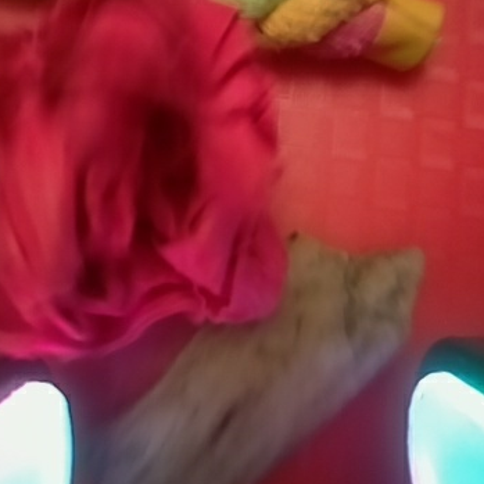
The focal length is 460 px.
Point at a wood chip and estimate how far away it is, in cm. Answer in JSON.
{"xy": [250, 379], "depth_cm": 6.9}
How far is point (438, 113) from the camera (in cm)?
8.2
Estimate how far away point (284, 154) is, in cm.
8.1
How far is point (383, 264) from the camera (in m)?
0.073
